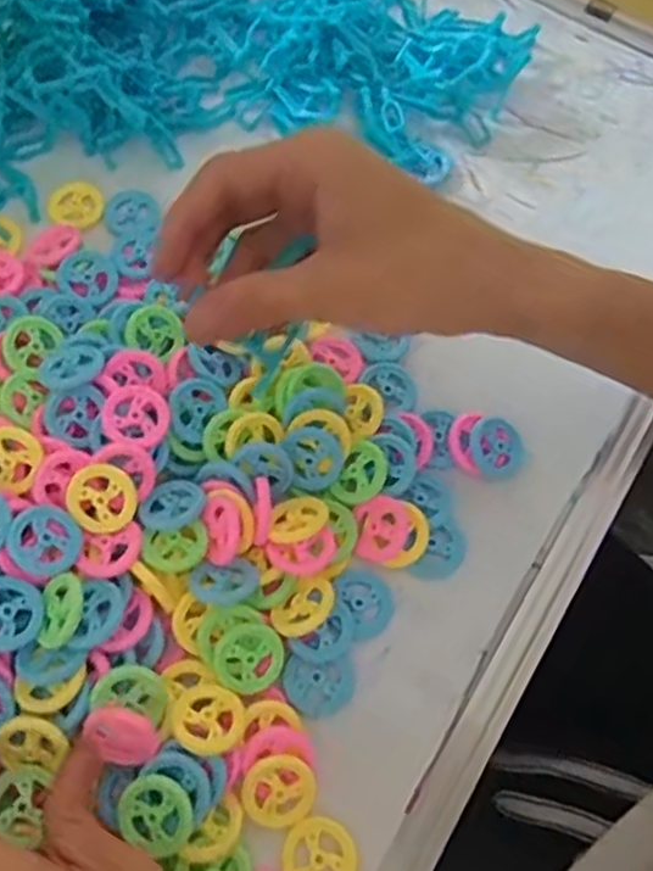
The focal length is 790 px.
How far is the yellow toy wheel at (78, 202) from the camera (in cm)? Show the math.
Edges: (46, 205), (104, 205)
Physical size ≈ 3.2 cm
Size in pixels = 104 - 46 = 58 px
Distance from the camera = focal length · physical size / size in pixels = 790 · 3.2 / 58 = 43.6 cm
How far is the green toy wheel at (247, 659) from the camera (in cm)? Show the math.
Edges: (211, 658), (284, 658)
Physical size ≈ 3.1 cm
Size in pixels = 284 - 211 = 73 px
Distance from the camera = focal length · physical size / size in pixels = 790 · 3.1 / 73 = 33.5 cm
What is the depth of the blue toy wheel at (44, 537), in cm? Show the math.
Edges: (5, 541), (82, 541)
Physical size ≈ 3.2 cm
Size in pixels = 82 - 5 = 77 px
Distance from the camera = focal length · physical size / size in pixels = 790 · 3.2 / 77 = 32.8 cm
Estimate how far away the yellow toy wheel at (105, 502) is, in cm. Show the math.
Edges: (64, 498), (138, 498)
Physical size ≈ 3.2 cm
Size in pixels = 138 - 64 = 74 px
Distance from the camera = focal length · physical size / size in pixels = 790 · 3.2 / 74 = 34.2 cm
